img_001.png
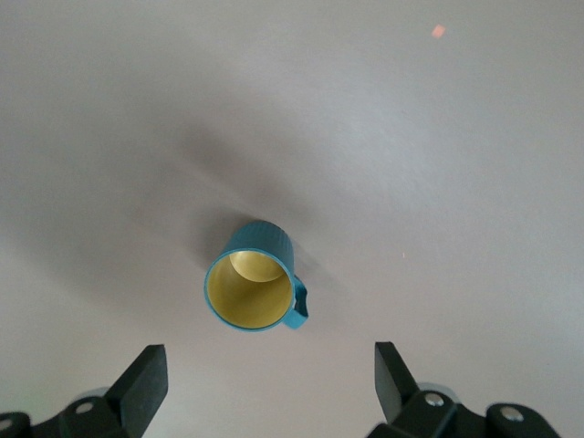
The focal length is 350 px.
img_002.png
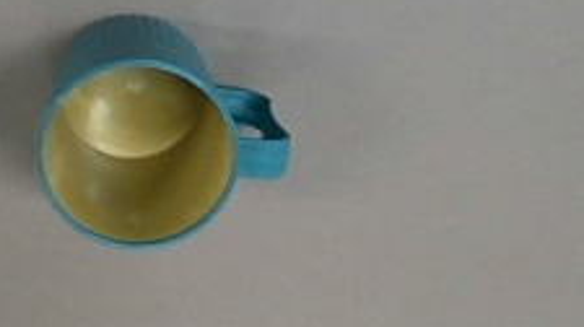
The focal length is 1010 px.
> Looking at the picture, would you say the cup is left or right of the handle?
left
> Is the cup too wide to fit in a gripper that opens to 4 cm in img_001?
yes
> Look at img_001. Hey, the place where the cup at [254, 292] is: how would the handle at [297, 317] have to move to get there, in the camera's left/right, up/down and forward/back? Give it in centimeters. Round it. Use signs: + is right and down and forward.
(-5, -1, 5)
